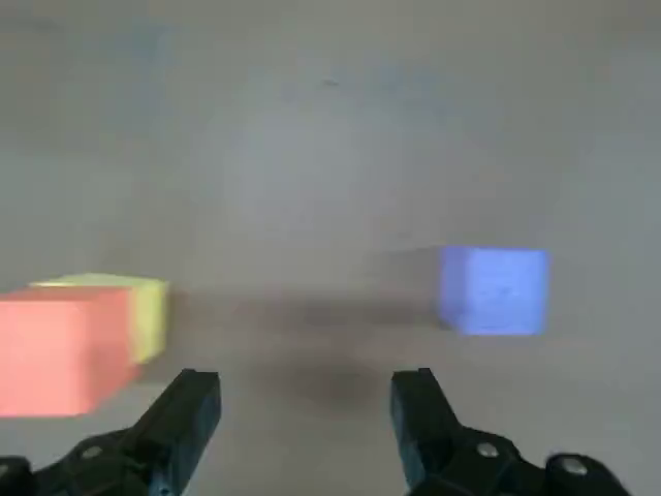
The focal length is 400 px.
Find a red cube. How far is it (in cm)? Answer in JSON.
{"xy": [65, 336], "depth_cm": 21.5}
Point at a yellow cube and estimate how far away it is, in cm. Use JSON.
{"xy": [150, 291], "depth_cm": 30.9}
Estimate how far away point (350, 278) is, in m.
0.330
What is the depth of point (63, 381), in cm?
21.8
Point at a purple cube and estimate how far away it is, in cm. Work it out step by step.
Location: (494, 288)
Edge pixels: (491, 334), (495, 248)
Apparent size = sqrt((495 - 491)^2 + (334 - 248)^2) = 86 px
Physical size: about 5.8 cm
Distance = focal length * physical size / apparent size = 400 * 5.8 / 86 = 27.0 cm
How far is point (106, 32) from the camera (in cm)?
31.5
